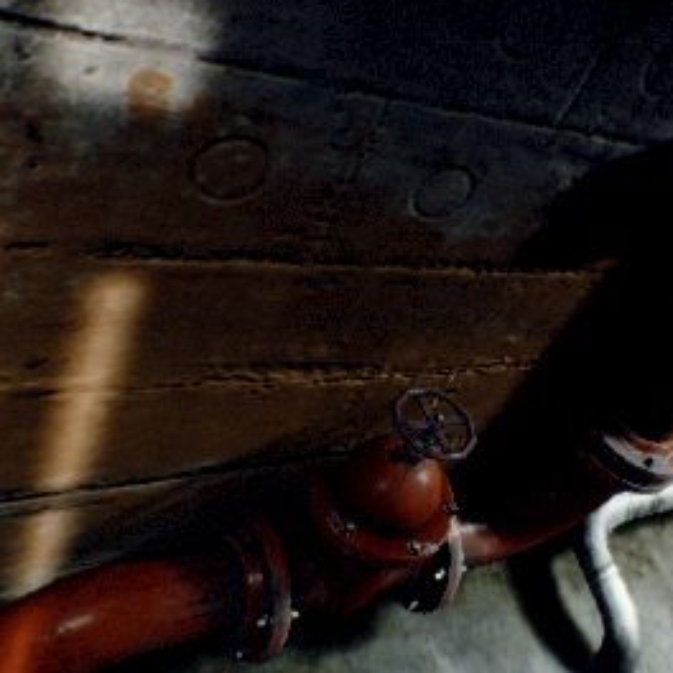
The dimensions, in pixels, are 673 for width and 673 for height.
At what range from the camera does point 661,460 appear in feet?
7.16

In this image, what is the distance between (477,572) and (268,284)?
1616 mm

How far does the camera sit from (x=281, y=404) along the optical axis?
174 cm

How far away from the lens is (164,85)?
43.0 inches

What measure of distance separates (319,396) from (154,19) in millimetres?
914

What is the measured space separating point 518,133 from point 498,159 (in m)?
0.06

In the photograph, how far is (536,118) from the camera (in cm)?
134

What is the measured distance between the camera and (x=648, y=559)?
9.72ft

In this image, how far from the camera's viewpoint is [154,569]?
1.94m

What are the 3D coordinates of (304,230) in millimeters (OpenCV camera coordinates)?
(-39, -171, 1370)

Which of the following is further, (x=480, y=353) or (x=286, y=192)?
(x=480, y=353)

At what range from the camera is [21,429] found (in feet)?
5.01

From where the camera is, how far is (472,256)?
61.8 inches

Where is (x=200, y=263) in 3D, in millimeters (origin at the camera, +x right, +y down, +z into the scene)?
(-198, -112, 1354)

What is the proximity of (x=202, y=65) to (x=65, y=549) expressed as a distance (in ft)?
3.92

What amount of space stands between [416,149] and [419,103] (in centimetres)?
9

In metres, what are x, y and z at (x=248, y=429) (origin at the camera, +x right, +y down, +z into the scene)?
(-0.16, 0.20, 1.77)

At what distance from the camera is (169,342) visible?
1.48 meters

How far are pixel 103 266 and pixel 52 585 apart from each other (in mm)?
947
